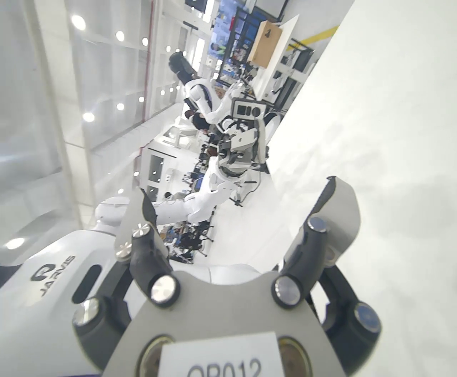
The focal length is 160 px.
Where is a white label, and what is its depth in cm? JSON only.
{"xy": [252, 355], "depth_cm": 4.4}
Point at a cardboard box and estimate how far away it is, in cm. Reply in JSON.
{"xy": [269, 33], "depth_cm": 134.2}
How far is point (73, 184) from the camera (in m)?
4.436
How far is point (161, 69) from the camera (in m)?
5.309
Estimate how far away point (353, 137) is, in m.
0.277
